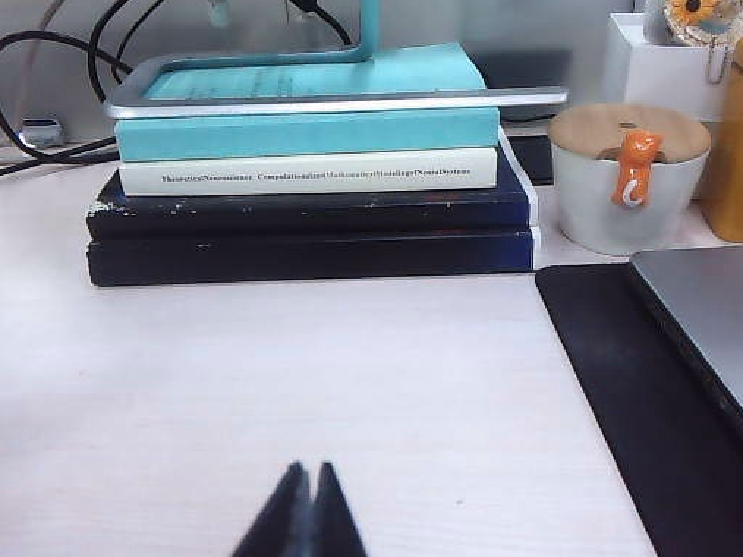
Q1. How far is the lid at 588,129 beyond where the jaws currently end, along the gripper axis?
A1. 35.5 centimetres.

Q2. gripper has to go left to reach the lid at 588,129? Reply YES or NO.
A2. NO

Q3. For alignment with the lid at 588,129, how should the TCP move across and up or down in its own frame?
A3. 14.2 centimetres to the right and 10.5 centimetres down.

